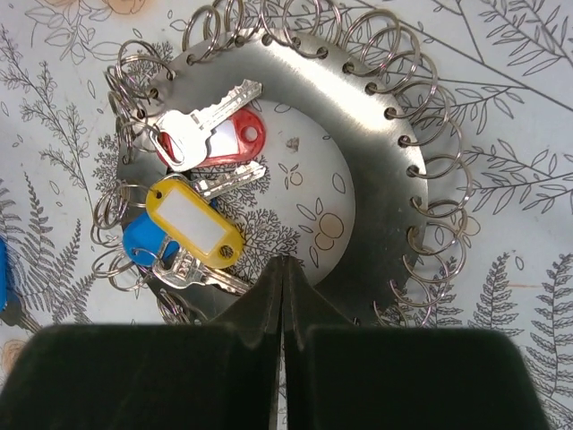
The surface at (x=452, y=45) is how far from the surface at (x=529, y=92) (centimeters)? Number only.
3.0

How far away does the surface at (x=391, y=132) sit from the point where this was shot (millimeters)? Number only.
131

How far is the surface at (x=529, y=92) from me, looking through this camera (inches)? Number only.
4.6

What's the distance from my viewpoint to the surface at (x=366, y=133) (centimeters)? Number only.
13.4

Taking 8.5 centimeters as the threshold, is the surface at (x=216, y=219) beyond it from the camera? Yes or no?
yes

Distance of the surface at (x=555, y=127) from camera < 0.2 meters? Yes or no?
yes

